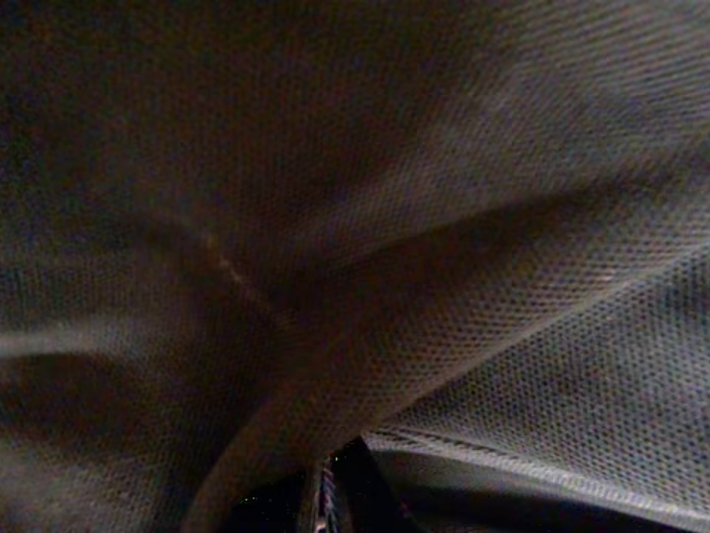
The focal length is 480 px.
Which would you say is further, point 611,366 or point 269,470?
point 611,366

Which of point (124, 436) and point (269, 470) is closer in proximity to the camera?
point (269, 470)

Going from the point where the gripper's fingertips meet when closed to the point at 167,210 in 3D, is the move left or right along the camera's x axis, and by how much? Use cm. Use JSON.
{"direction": "left", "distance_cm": 2.8}

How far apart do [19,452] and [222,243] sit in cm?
6.4

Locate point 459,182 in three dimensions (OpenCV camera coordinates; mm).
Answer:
(18, -15, 86)

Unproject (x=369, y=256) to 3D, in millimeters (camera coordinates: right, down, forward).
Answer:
(2, -2, 90)

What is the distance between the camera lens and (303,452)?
7.5 cm

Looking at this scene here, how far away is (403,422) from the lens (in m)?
0.095

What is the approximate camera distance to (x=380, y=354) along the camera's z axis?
0.265 feet

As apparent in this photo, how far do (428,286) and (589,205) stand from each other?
0.030 metres

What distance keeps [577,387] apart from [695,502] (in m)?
0.030

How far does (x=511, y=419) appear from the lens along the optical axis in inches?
3.72

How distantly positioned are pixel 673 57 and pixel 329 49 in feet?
0.181

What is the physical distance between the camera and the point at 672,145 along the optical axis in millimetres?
81

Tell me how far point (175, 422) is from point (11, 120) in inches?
2.58

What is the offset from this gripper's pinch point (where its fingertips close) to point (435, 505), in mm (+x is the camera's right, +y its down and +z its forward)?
(25, 18, 11)

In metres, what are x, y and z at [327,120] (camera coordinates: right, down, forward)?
(-0.005, -0.026, 0.085)

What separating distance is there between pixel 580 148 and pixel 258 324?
65 millimetres

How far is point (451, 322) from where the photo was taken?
8.2 centimetres

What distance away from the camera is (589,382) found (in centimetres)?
9.3

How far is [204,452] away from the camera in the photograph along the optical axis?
9.6cm

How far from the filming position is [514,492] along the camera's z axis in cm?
10.4

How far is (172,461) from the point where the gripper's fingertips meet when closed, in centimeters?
3.1
